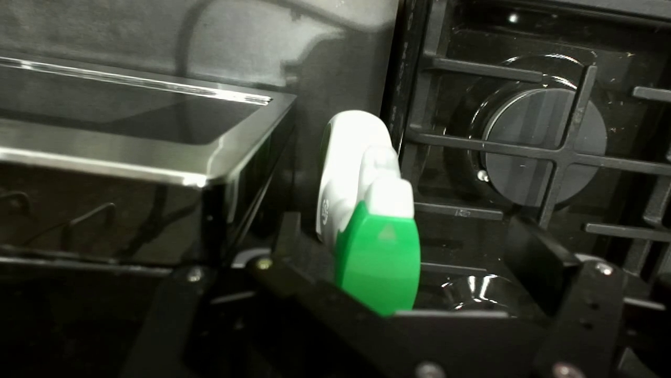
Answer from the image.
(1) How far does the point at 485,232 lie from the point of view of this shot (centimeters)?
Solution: 42.2 centimeters
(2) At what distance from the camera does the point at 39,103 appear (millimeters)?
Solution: 191 millimeters
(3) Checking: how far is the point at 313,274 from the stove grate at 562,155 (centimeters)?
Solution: 29.0 centimeters
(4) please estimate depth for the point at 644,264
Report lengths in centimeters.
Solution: 38.8 centimeters
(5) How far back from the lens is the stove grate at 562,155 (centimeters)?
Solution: 32.5 centimeters
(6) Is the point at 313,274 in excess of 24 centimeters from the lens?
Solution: yes
